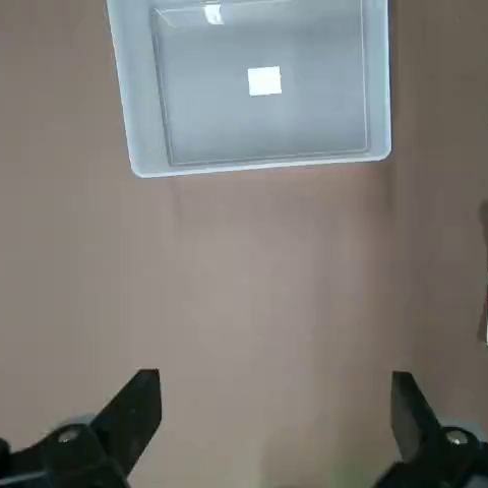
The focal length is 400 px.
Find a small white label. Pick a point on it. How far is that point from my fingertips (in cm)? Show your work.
Where the fingertips would meet: at (278, 377), depth ≈ 15.6 cm
Small white label: at (264, 80), depth ≈ 56.0 cm
Ahead = object depth - fingertip depth = 56.0 - 15.6 = 40.4 cm
Right of the fingertips ≈ -4.1 cm
Down from the fingertips ≈ -29.1 cm
Total distance = sqrt(ahead^2 + right^2 + down^2) = sqrt(40.4^2 + (-4.1)^2 + (-29.1)^2) = 50.0 cm
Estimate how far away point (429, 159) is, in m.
0.573
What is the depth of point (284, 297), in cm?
62.3
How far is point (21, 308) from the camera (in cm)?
64.2
